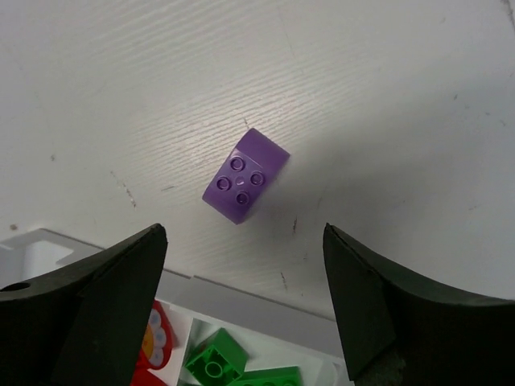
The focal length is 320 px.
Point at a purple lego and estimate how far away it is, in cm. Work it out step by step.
Pixel: (254, 162)
Edges: (219, 211), (271, 140)
Span in pixels = √((271 - 219)² + (211 - 140)²) = 88 px
Actual span ≈ 6.0 cm
Depth = focal length · actual span / span in pixels = 320 · 6.0 / 88 = 21.8 cm
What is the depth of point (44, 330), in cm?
6.5
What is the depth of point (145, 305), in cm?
12.2
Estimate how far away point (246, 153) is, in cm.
20.4
